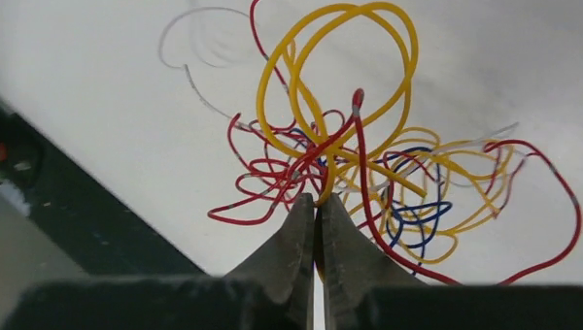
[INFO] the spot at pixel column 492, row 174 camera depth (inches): 13
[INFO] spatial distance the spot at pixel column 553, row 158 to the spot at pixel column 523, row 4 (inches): 5
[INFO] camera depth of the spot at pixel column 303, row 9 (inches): 14
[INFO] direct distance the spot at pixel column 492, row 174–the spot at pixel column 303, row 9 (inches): 8
